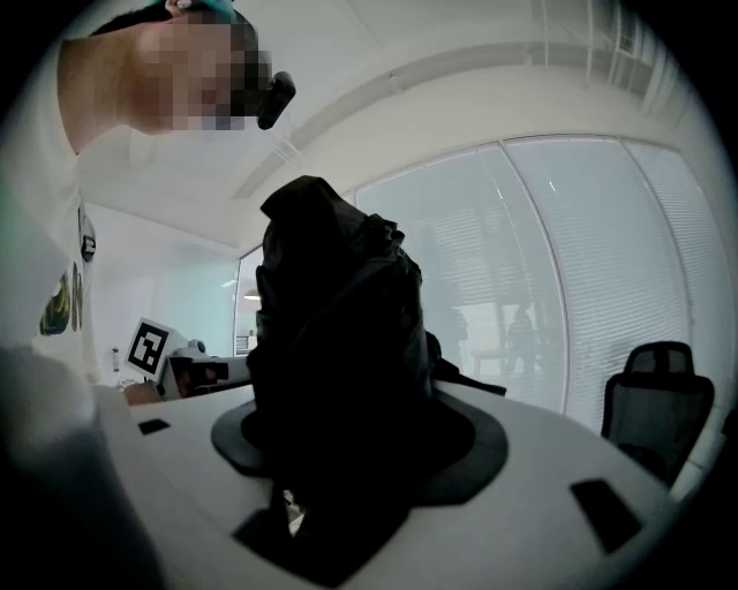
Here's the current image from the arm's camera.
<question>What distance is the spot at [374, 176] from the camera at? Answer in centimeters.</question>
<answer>Close to 122.3 centimeters.</answer>
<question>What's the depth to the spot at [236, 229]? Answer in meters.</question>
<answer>That's 2.221 meters.</answer>
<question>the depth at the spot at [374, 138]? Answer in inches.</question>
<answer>It's 51.2 inches away.</answer>
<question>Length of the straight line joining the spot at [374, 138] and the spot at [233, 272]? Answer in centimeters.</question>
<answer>Estimated: 242.6 centimeters.</answer>
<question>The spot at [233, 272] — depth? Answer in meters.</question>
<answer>The camera is 2.119 meters from the spot at [233, 272].</answer>
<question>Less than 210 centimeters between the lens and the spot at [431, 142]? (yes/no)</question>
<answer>yes</answer>
